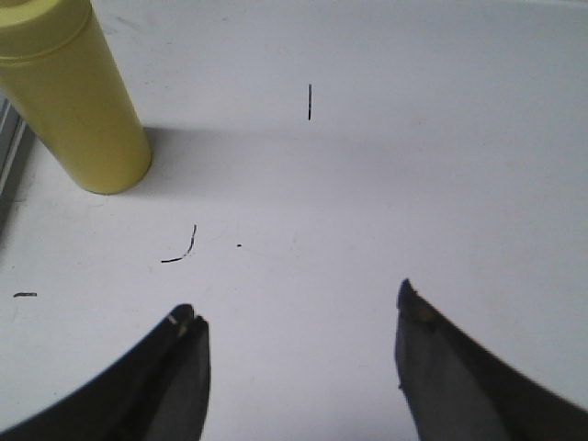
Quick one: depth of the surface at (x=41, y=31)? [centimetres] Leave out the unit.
21.0
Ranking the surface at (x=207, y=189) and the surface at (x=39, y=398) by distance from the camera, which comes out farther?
surface at (x=207, y=189)
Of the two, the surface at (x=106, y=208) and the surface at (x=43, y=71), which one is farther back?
surface at (x=106, y=208)
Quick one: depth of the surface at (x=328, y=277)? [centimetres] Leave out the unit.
33.1
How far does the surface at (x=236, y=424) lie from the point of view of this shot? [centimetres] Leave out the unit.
28.7
